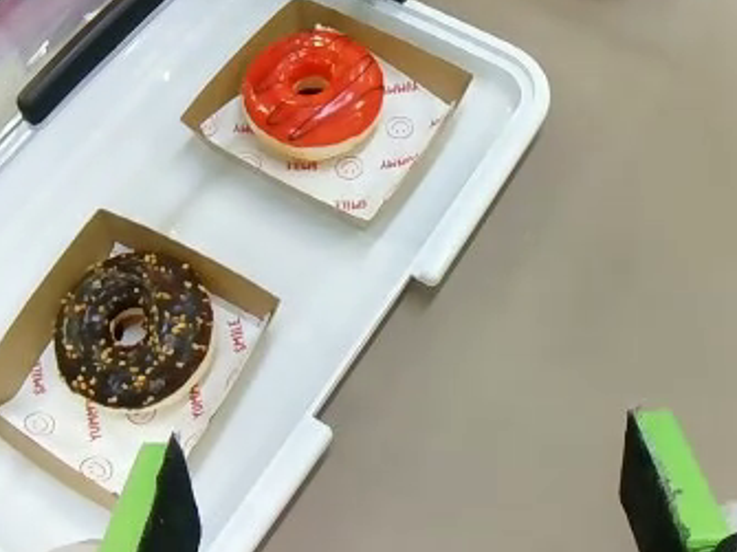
**Question:** how wide the red-glazed donut at (311, 89) is? A rough figure will do.
**Answer:** 87 mm

**Question:** What distance is the red-glazed donut at (311, 89) from the camera at? A rough figure will do.
**Answer:** 508 mm

**Question:** Not the pixel distance, the real one: how far is the chocolate nut donut at (135, 319) from the red-glazed donut at (311, 89)? A rough figure will do.
**Answer:** 185 mm

